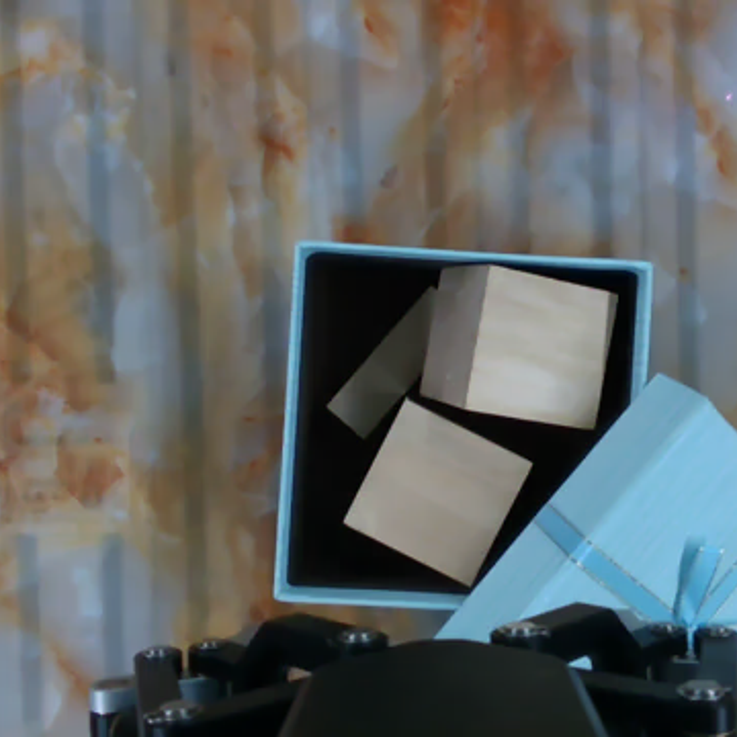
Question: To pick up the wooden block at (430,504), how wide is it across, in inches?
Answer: 2.3 in

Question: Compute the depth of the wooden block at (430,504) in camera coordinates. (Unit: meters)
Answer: 0.387 m

